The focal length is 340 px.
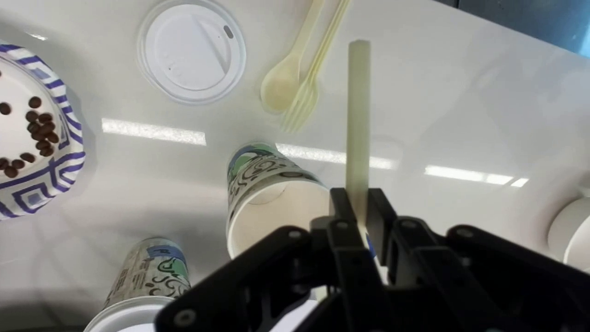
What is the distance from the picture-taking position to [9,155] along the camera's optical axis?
282mm

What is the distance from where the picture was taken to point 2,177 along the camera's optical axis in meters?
0.283

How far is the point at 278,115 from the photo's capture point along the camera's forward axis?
345mm

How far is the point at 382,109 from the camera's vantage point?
1.243ft

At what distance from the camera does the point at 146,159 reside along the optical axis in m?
0.323

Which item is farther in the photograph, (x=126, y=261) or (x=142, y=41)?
(x=126, y=261)

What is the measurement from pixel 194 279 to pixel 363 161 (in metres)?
0.305

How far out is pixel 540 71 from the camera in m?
0.427

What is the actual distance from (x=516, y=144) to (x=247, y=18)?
390mm

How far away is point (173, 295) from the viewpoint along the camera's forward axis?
0.271m

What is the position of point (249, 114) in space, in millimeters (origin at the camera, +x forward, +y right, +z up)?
(336, -48, 54)

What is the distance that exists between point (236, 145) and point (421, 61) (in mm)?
221

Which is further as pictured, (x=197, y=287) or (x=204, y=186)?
(x=204, y=186)

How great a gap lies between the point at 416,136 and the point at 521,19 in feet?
4.101

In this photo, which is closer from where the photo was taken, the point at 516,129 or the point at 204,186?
the point at 204,186

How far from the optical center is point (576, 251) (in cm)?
56.9

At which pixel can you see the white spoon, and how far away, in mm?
(358, 115), 159 mm

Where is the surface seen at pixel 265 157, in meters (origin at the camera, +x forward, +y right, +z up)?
(0.290, -0.027, 0.009)
